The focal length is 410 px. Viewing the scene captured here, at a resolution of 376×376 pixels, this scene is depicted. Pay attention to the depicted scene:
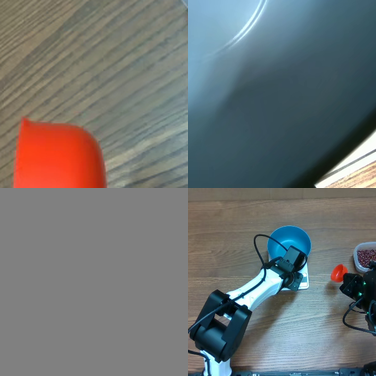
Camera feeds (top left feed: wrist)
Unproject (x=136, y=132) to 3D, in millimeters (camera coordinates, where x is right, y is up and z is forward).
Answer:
(26, -25, 268)

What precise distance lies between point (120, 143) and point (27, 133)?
145 millimetres

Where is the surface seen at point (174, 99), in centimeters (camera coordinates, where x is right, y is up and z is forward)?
(4.9, -0.4, 26.5)

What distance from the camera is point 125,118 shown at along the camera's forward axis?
274mm

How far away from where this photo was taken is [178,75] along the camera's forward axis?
26.9cm

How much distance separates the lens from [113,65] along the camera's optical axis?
0.290 m

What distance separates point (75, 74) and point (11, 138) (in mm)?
69

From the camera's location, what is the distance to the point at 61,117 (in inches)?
11.59

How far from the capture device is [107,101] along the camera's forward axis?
28.3 centimetres

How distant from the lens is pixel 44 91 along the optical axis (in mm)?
308

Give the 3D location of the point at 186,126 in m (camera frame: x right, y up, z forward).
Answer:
(0.054, -0.020, 0.257)

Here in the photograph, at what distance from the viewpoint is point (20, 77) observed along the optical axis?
0.322 m

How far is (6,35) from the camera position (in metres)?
0.342

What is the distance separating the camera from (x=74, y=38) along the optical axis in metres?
0.312
